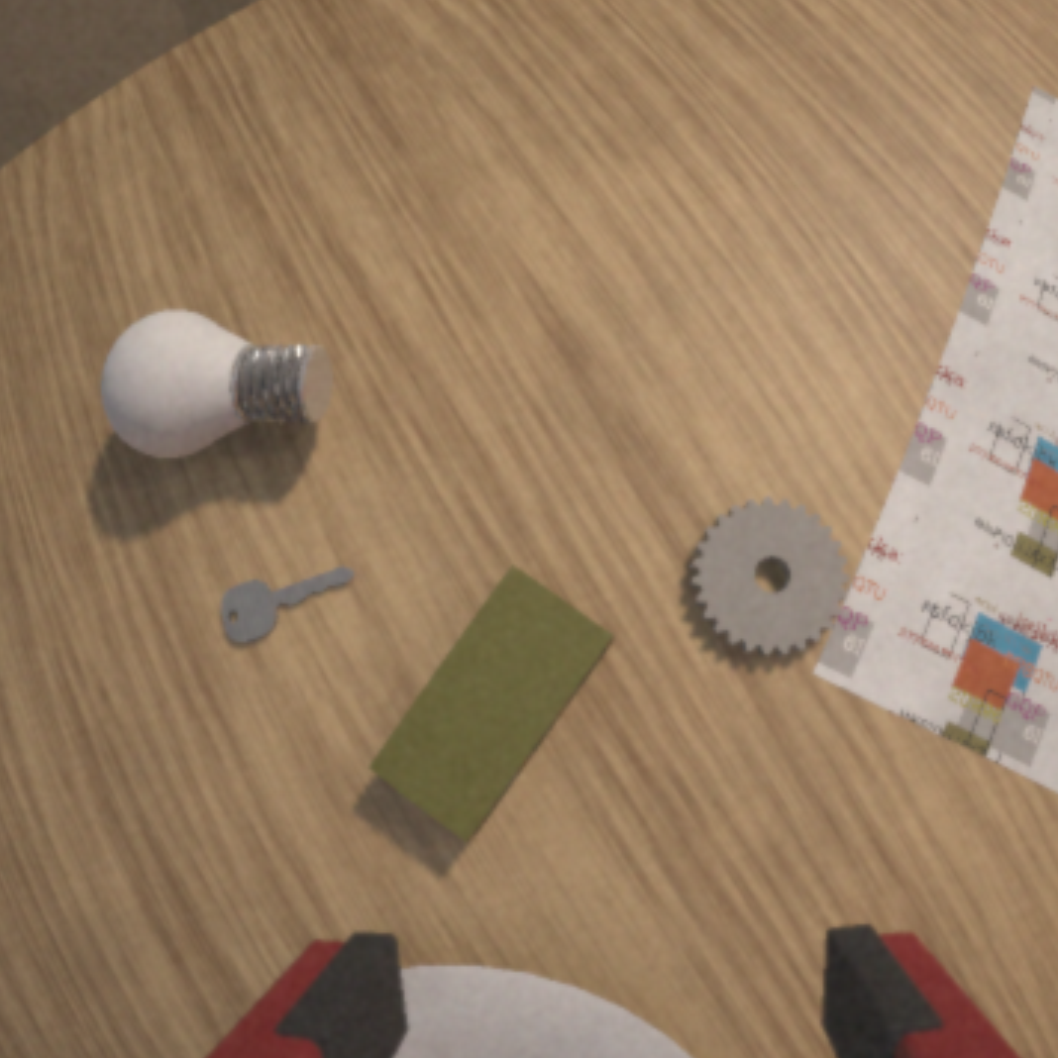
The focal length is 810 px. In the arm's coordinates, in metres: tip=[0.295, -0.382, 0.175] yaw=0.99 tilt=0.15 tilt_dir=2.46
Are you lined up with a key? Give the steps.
Key: at (265, 601)
Where the gripper would land: (615, 862)
Gap right in the image ~ -0.113 m
Gap up in the image ~ 0.083 m
Image right, in the arm's axes = (cos(yaw), sin(yaw)) = (cos(0.99), sin(0.99)) = (0.549, 0.836)
Image up, in the arm's axes = (-sin(yaw), cos(yaw)) = (-0.836, 0.549)
Move = gap right * image right + gap up * image up = -0.113 * (0.549, 0.836) + 0.083 * (-0.836, 0.549) = (-0.131, -0.049) m
Target = tip + move = (0.295, -0.382) + (-0.131, -0.049) = (0.164, -0.431) m
Distance to move = sqrt((-0.131)**2 + (-0.049)**2) = 0.140 m
Lined up (within 0.02 m)? 0.140 >= 0.02, so no
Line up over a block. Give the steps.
Block: at (491, 702)
Where the gripper would land: (615, 862)
Gap right in the image ~ -0.034 m
Gap up in the image ~ 0.050 m
Image right, in the arm's axes = (cos(yaw), sin(yaw)) = (cos(0.99), sin(0.99)) = (0.549, 0.836)
Image up, in the arm's axes = (-sin(yaw), cos(yaw)) = (-0.836, 0.549)
Move = gap right * image right + gap up * image up = -0.034 * (0.549, 0.836) + 0.050 * (-0.836, 0.549) = (-0.060, -0.001) m
Target = tip + move = (0.295, -0.382) + (-0.060, -0.001) = (0.235, -0.383) m
Distance to move = sqrt((-0.060)**2 + (-0.001)**2) = 0.060 m
Lined up before moving (within 0.02 m)? 0.060 >= 0.02, so no
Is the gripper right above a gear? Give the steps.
Gear: at (747, 598)
Where the gripper would land: (615, 862)
Gap right in the image ~ 0.043 m
Gap up in the image ~ 0.081 m
Image right, in the arm's axes = (cos(yaw), sin(yaw)) = (cos(0.99), sin(0.99)) = (0.549, 0.836)
Image up, in the arm's axes = (-sin(yaw), cos(yaw)) = (-0.836, 0.549)
Move = gap right * image right + gap up * image up = 0.043 * (0.549, 0.836) + 0.081 * (-0.836, 0.549) = (-0.044, 0.080) m
Target = tip + move = (0.295, -0.382) + (-0.044, 0.080) = (0.251, -0.302) m
Distance to move = sqrt((-0.044)**2 + 0.080**2) = 0.091 m
Lined up (within 0.02 m)? 0.091 >= 0.02, so no
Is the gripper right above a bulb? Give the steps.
Bulb: at (206, 384)
Where the gripper would land: (615, 862)
Gap right in the image ~ -0.125 m
Gap up in the image ~ 0.147 m
Image right, in the arm's axes = (cos(yaw), sin(yaw)) = (cos(0.99), sin(0.99)) = (0.549, 0.836)
Image up, in the arm's axes = (-sin(yaw), cos(yaw)) = (-0.836, 0.549)
Move = gap right * image right + gap up * image up = -0.125 * (0.549, 0.836) + 0.147 * (-0.836, 0.549) = (-0.192, -0.024) m
Target = tip + move = (0.295, -0.382) + (-0.192, -0.024) = (0.103, -0.406) m
Distance to move = sqrt((-0.192)**2 + (-0.024)**2) = 0.193 m
Lined up (within 0.02 m)? 0.193 >= 0.02, so no
